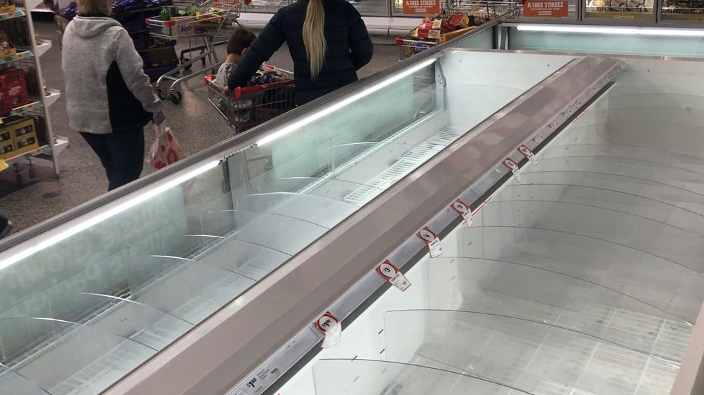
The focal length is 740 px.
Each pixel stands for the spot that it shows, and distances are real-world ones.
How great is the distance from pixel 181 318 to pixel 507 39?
286 cm

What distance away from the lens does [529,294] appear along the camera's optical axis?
173 cm

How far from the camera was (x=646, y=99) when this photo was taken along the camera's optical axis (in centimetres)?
276

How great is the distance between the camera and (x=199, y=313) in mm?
1569

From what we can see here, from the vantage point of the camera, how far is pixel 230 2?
7.67 metres

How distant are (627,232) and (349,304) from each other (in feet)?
3.19

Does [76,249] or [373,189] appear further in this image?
[373,189]

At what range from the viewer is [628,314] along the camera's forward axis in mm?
1668

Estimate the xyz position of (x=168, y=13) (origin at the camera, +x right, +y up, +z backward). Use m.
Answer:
(-1.71, 1.72, -6.85)

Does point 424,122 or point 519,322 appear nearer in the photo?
point 519,322

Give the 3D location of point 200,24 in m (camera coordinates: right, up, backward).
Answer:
(-1.38, 1.58, -6.71)

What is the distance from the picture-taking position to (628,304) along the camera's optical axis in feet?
5.55

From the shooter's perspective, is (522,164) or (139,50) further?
(139,50)

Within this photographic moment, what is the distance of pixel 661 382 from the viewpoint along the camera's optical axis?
1.47m

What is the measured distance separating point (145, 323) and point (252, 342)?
1.52 ft

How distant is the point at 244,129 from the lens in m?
3.82

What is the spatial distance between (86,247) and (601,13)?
282 inches

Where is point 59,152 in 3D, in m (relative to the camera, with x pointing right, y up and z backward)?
(-2.08, 0.32, -5.25)

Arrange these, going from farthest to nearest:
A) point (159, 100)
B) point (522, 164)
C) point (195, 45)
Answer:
point (195, 45), point (159, 100), point (522, 164)

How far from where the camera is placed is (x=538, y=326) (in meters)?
1.61

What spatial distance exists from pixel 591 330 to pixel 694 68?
5.13 ft

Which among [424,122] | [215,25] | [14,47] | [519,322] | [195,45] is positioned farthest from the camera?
[195,45]

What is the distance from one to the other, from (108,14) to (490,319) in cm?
271
